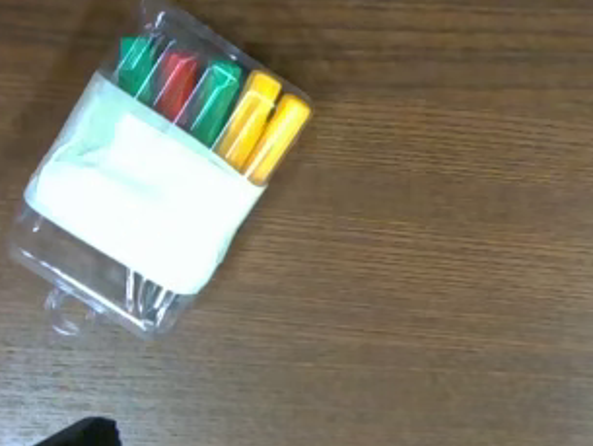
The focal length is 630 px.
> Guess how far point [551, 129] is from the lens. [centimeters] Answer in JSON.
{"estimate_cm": 23.0}
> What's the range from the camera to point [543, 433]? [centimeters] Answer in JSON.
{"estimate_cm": 24.5}
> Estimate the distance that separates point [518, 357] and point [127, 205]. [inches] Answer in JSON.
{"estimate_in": 6.2}
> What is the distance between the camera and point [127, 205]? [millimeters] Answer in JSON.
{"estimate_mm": 237}
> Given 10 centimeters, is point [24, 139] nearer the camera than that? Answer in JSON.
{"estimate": false}
